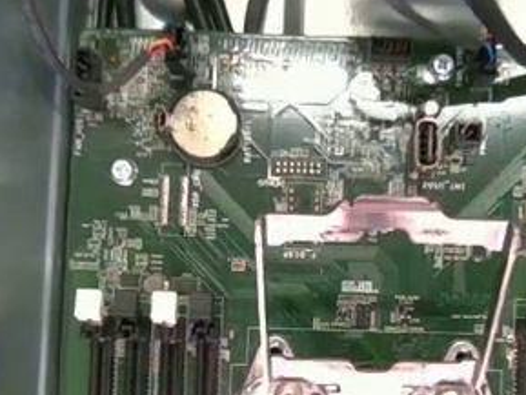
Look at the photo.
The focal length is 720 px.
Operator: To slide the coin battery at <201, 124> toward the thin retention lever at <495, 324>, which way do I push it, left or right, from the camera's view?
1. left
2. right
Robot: 2. right
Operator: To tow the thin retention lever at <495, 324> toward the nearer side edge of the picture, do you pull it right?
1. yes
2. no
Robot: 1. yes
